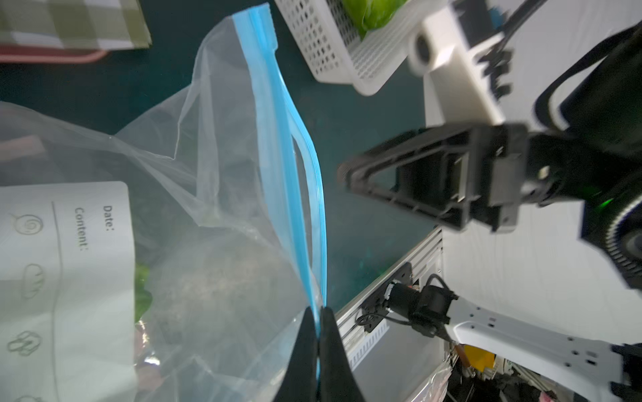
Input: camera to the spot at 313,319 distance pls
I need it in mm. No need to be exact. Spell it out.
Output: Eighty-five millimetres.
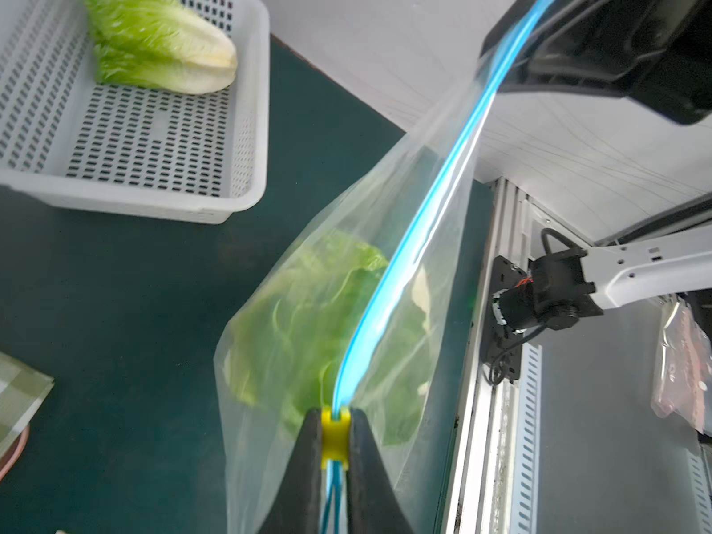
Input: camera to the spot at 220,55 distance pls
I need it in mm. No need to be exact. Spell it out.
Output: Three hundred eighty-four millimetres.
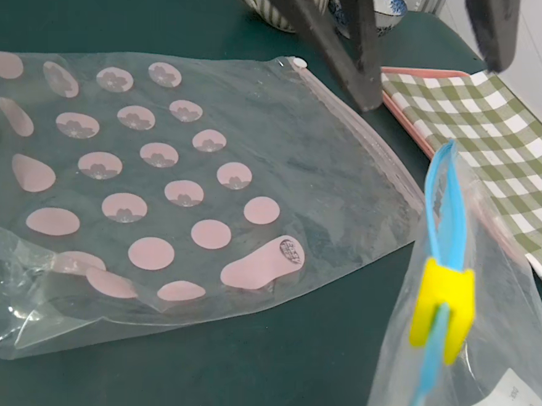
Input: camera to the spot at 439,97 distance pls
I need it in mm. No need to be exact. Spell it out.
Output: Five hundred sixty-three millimetres.
